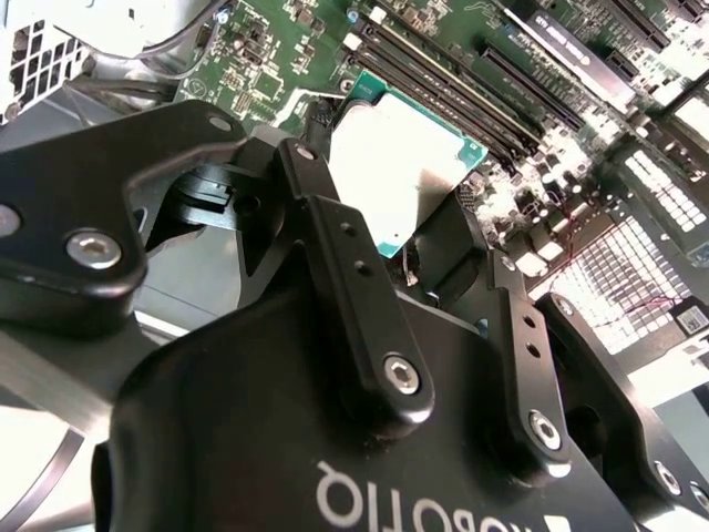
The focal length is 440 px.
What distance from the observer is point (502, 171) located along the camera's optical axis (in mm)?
332

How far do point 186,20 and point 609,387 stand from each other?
308 mm

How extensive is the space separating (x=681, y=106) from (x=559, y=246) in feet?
0.40

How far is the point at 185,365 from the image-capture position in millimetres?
62

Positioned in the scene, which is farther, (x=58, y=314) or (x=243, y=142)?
(x=243, y=142)

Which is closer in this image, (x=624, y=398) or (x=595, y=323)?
(x=624, y=398)

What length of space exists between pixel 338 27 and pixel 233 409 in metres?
0.27

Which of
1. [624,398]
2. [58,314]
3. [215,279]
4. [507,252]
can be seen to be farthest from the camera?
[507,252]

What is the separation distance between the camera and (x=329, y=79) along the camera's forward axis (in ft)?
0.96

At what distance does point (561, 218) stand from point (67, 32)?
337mm

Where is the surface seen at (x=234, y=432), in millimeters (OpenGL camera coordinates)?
(-16, -22, -58)

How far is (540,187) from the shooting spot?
0.34 metres

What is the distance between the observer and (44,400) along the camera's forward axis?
0.07m

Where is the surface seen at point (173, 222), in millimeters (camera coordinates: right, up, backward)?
(-43, 10, -106)

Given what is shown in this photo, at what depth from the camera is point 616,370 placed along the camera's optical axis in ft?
0.38

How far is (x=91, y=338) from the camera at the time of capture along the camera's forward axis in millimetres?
67

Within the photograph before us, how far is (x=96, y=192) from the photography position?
0.237 feet

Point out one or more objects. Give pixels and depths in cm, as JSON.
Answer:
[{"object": "cpu", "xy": [400, 166], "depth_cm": 14.2}]
